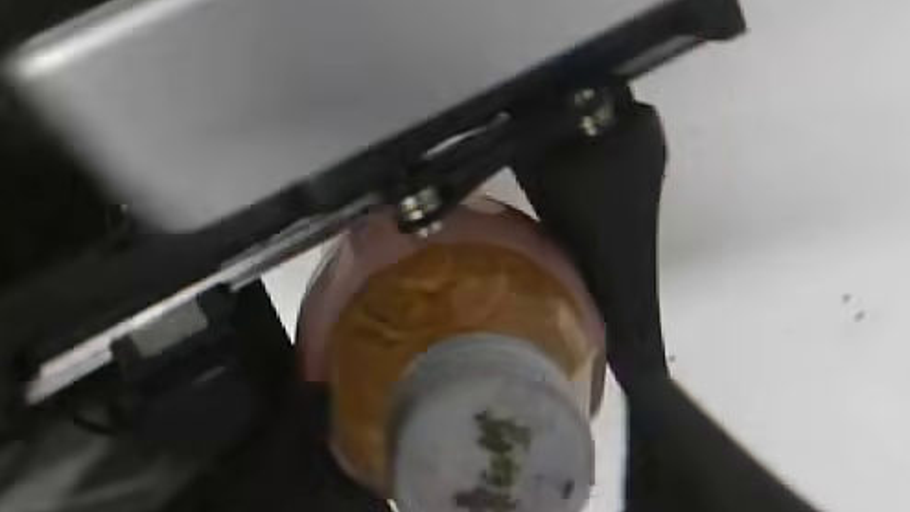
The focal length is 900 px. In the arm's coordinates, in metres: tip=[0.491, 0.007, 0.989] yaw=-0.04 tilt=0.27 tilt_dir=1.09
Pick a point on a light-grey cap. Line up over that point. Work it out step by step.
Light-grey cap: at (490, 465)
Where the gripper would land: (482, 446)
Error right in the picture ~ 0.001 m
Error up in the picture ~ -0.003 m
Picture right, in the arm's axes = (cos(yaw), sin(yaw)) = (cos(-0.04), sin(-0.04)) = (0.999, -0.040)
Picture up, in the arm's axes = (-sin(yaw), cos(yaw)) = (0.040, 0.999)
Move = error right * picture right + error up * picture up = 0.001 * (0.999, -0.040) + (-0.003) * (0.040, 0.999) = (0.001, -0.003) m
New position = tip + move = (0.491, 0.007) + (0.001, -0.003) = (0.492, 0.004) m
Length of the move = sqrt(0.001**2 + (-0.003)**2) = 0.003 m
Lined up to begin with (within 0.02 m)? 0.003 < 0.02, so yes
